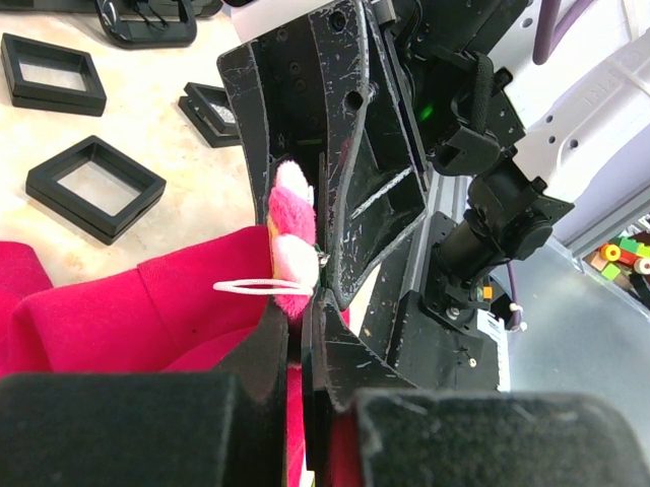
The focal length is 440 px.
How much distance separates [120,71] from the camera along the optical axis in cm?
43.9

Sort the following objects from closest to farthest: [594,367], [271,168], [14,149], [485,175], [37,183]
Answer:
1. [271,168]
2. [37,183]
3. [14,149]
4. [485,175]
5. [594,367]

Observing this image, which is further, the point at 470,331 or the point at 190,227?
the point at 470,331

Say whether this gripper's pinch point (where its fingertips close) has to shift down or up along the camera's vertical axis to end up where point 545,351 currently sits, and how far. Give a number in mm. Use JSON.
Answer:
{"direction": "down", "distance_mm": 107}

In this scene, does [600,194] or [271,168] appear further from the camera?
[600,194]

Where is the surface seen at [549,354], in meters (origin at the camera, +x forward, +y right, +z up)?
(0.523, 0.262, -0.130)

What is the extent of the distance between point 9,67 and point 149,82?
0.455 ft

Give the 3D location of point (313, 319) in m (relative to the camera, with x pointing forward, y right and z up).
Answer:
(0.118, -0.003, -0.020)

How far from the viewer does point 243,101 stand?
196mm

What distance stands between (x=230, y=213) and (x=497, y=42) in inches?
9.69

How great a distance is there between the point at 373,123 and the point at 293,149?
3.7 centimetres

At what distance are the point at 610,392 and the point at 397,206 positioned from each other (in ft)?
1.629

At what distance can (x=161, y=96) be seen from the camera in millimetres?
450

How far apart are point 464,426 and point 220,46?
0.645 metres

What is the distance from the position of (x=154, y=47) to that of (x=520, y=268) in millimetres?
560

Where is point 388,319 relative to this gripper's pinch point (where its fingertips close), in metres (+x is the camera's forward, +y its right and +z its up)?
(0.276, 0.067, -0.053)

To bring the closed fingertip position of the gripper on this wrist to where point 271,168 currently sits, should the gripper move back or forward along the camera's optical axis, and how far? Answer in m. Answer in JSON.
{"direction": "forward", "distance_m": 0.039}

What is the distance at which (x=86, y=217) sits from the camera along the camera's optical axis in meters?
0.292

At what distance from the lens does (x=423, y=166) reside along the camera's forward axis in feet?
0.684

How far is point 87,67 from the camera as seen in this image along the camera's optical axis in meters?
0.389

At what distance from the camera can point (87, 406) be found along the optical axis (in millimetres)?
33

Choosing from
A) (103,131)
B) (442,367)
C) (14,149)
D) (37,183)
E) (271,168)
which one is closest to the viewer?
(271,168)

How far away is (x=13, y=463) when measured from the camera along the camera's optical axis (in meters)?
0.029

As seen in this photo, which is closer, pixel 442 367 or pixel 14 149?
pixel 14 149

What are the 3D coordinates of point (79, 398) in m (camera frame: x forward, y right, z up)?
(0.034, -0.019, -0.012)

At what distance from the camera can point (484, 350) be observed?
0.453 meters

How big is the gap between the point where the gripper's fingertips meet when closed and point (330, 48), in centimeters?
10.1
